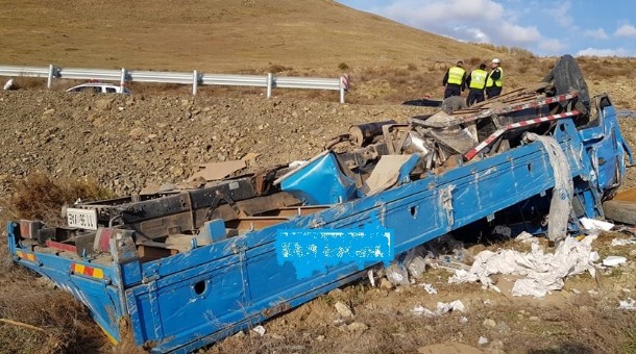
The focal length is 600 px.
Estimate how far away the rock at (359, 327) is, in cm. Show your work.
Edge pixels: (347, 327), (368, 327)
Actual span ≈ 16.6 cm
Span in pixels = 368 - 347 = 21 px
Distance from the camera = focal length × actual span / span in pixels = 600 × 16.6 / 21 = 474.3 cm
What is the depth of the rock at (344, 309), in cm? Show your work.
Edge pixels: (336, 301), (351, 317)
Actual span ≈ 18.4 cm
Span in pixels = √((351 - 336)² + (317 - 301)²) = 22 px
Distance from the camera = focal length × actual span / span in pixels = 600 × 18.4 / 22 = 501.8 cm
